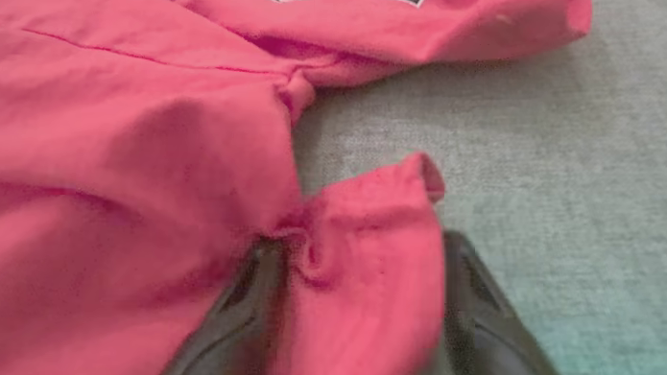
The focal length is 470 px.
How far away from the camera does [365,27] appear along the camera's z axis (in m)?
0.146

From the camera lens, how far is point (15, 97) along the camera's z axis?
0.127m

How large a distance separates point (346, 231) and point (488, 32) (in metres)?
0.072

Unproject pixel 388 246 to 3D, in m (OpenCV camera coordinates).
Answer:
(0.012, 0.012, 0.099)

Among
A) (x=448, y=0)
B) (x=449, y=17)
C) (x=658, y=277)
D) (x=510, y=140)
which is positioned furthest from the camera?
(x=448, y=0)

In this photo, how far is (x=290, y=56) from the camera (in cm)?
15.4

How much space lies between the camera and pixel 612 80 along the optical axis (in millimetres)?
132

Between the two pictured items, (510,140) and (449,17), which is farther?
(449,17)

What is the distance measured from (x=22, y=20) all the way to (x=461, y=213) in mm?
142

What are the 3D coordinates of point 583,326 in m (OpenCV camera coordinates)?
(0.048, 0.027, 0.088)

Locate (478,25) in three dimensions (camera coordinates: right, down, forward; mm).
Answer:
(40, -44, 130)

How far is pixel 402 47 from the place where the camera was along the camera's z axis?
13.9 cm

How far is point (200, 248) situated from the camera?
0.106m

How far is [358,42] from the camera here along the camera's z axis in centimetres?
14.3

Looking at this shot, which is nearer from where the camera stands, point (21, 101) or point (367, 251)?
point (367, 251)

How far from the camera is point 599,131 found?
0.120 m

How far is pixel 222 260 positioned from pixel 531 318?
0.068 meters

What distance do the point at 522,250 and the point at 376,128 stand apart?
0.182 ft

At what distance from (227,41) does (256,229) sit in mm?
66

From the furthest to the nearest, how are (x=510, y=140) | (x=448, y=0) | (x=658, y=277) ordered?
(x=448, y=0)
(x=510, y=140)
(x=658, y=277)

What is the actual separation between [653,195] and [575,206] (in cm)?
1.8

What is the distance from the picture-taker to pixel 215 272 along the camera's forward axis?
0.107m
